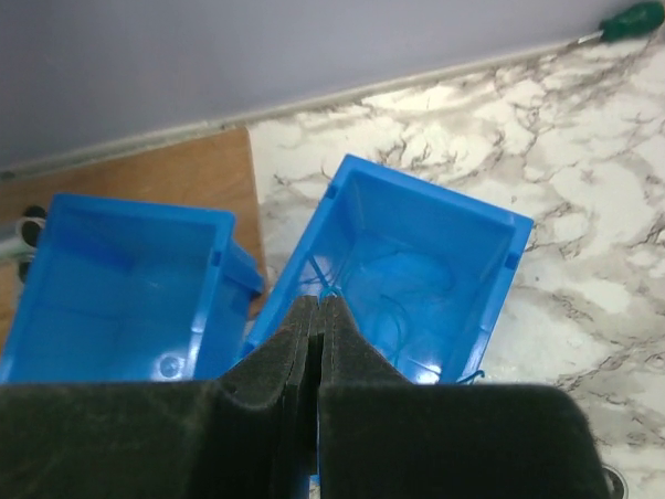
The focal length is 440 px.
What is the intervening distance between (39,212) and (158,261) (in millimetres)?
138

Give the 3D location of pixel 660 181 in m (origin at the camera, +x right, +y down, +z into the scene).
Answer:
(0.326, -0.068, 0.421)

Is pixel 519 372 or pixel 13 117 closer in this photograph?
pixel 519 372

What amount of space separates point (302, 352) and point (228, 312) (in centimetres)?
27.1

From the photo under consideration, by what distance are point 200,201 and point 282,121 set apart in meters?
0.134

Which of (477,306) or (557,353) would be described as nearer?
(477,306)

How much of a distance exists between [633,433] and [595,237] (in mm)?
174

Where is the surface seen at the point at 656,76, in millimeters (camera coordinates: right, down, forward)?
(355, -189, 463)

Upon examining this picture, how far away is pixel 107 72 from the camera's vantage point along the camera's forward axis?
0.441 m

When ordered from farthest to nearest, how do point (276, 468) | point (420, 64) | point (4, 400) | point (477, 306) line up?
1. point (420, 64)
2. point (477, 306)
3. point (276, 468)
4. point (4, 400)

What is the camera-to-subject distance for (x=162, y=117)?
51.0 cm

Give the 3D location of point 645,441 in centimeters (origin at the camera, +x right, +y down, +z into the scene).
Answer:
(25.6, 15.7, 34.6)

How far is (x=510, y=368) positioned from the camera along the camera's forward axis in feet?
1.244

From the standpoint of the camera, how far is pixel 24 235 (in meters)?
0.405

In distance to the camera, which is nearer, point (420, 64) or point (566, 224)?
point (566, 224)

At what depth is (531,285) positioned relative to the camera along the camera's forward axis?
40.2 cm

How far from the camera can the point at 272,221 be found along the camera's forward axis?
18.22 inches

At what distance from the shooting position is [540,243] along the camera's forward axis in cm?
41.5

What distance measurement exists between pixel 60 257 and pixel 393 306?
0.286m

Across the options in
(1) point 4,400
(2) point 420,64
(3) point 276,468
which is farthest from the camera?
(2) point 420,64

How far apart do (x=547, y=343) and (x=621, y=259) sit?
110mm

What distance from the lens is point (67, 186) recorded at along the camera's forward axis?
1.650 feet

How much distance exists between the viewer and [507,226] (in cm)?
31.1
